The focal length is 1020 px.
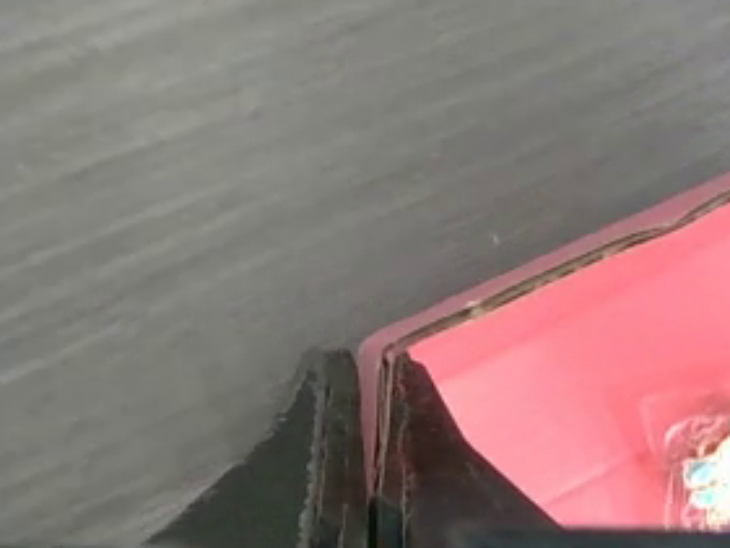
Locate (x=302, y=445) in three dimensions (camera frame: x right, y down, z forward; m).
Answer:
(-0.006, 0.018, 0.108)

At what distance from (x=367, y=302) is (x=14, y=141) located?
8.3 cm

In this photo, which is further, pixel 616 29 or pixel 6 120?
pixel 616 29

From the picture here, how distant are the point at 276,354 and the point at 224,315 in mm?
14

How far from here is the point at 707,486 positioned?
0.697ft

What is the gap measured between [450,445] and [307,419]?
0.018m

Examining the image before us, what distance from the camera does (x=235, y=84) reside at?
9.01 inches

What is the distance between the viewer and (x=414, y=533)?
0.084 metres

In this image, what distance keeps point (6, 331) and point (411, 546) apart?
0.498ft

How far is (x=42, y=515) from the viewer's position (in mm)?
205

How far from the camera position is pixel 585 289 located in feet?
0.729

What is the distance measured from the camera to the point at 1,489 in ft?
0.670

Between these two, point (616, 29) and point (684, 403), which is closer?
point (684, 403)

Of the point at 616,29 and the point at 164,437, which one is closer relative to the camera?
the point at 164,437

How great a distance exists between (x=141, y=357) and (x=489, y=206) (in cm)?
8.4

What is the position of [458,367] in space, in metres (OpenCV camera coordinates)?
(0.020, 0.020, 0.215)

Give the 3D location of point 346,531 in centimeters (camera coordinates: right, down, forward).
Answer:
(-0.1, 2.2, 8.7)

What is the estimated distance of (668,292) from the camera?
22.9cm

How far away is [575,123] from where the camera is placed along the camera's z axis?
0.791ft

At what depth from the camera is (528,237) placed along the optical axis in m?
0.234

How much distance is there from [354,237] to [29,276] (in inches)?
2.72
